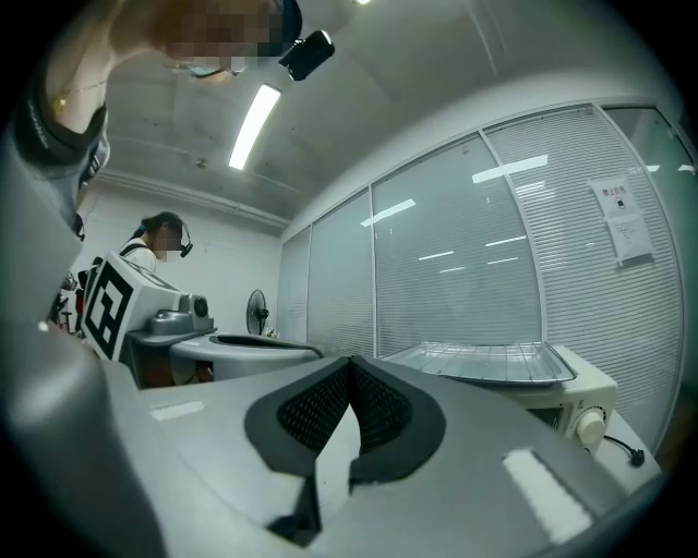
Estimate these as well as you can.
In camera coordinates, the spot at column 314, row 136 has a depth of 7 ft.
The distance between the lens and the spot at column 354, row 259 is 5 ft.
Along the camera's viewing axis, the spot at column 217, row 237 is 8 ft out.
